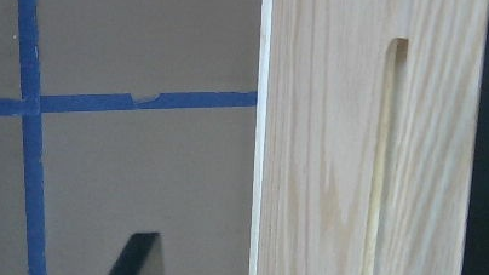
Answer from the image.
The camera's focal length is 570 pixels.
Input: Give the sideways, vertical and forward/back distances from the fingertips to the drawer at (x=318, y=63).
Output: Looks like 0.000 m left, 0.036 m up and 0.133 m forward.
